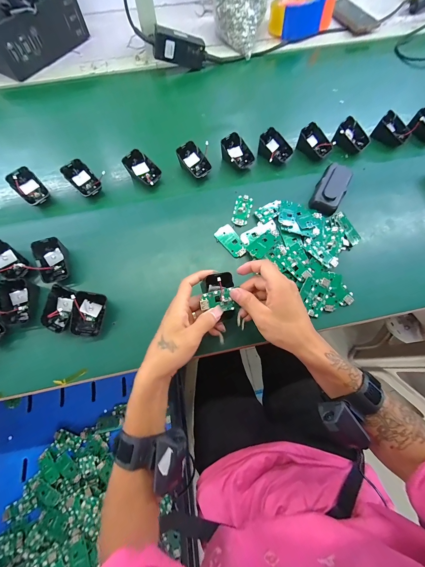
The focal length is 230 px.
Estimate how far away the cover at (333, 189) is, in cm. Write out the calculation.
Edge pixels: (343, 165), (319, 212)
Actual size ≈ 10.1 cm
Size in pixels = √((343 − 319)² + (212 − 165)²) = 53 px
Distance = focal length × actual size ÷ size in pixels = 230 × 10.1 ÷ 53 = 43.8 cm
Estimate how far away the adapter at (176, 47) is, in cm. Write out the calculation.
Edge pixels: (153, 40), (204, 56)
Actual size ≈ 12.3 cm
Size in pixels = √((204 − 153)² + (56 − 40)²) = 53 px
Distance = focal length × actual size ÷ size in pixels = 230 × 12.3 ÷ 53 = 53.4 cm
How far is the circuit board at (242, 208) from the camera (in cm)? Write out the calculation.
Edge pixels: (246, 194), (238, 226)
Actual size ≈ 6.1 cm
Size in pixels = √((246 − 238)² + (226 − 194)²) = 33 px
Distance = focal length × actual size ÷ size in pixels = 230 × 6.1 ÷ 33 = 42.5 cm
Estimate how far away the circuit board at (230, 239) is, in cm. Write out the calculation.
Edge pixels: (219, 228), (244, 254)
Actual size ≈ 6.6 cm
Size in pixels = √((244 − 219)² + (254 − 228)²) = 36 px
Distance = focal length × actual size ÷ size in pixels = 230 × 6.6 ÷ 36 = 42.2 cm
